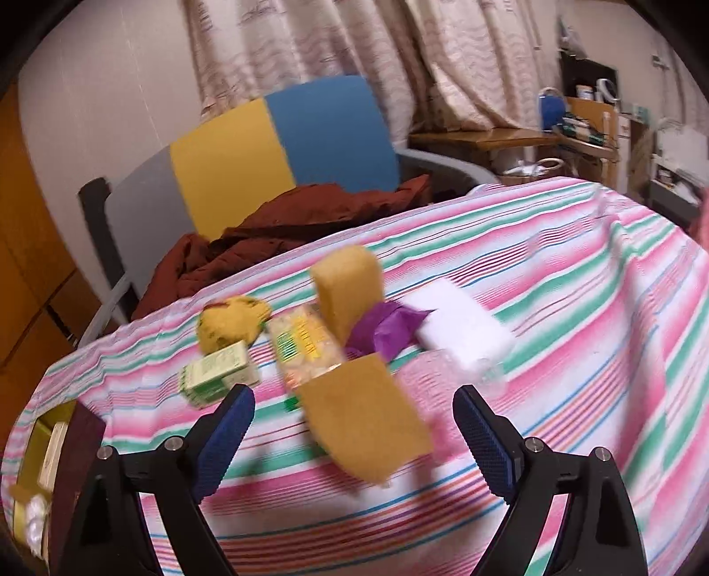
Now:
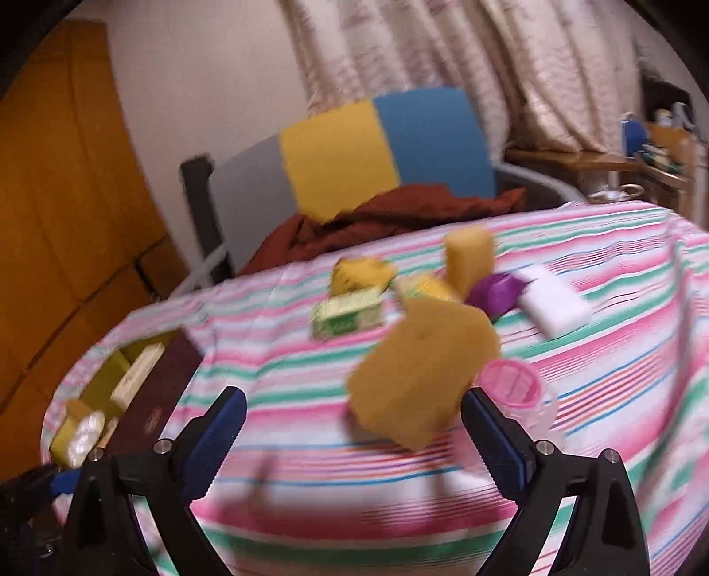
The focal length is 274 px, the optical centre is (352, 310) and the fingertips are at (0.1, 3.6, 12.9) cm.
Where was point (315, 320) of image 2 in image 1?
[183, 391]
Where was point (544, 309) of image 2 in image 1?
[450, 345]
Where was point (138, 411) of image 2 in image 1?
[62, 493]
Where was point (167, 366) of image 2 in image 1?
[75, 440]
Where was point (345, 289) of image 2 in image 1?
[213, 343]
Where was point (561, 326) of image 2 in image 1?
[475, 365]
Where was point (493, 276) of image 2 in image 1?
[382, 307]
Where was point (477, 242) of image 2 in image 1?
[353, 271]
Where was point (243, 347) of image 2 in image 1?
[133, 415]
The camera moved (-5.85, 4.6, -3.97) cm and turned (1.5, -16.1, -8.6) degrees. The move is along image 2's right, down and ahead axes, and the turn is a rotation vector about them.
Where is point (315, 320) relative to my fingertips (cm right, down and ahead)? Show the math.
In image 1: (183, 391)
Lens distortion: too large to triangulate
Depth by eye ≈ 26.6 cm
Right of the camera = (x − centre x) × depth ÷ focal length = (315 − 352) × 26.6 ÷ 274 = -3.6 cm
Down from the camera = (y − centre y) × depth ÷ focal length = (320 − 310) × 26.6 ÷ 274 = 1.0 cm
Offset = (right, down, depth) − fingertips = (-3.6, 1.0, 26.6) − (0.1, 3.6, 12.9) = (-3.7, -2.6, 13.7) cm
Between the fingers? no
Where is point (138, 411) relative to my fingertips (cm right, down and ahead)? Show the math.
In image 1: (62, 493)
Lens distortion: too large to triangulate
Depth by eye ≈ 20.9 cm
Right of the camera ≈ -22.9 cm
Down from the camera ≈ 10.8 cm
Offset = (right, down, depth) − fingertips = (-22.9, 10.8, 20.9) − (0.1, 3.6, 12.9) = (-23.0, 7.2, 8.0) cm
Between the fingers? no
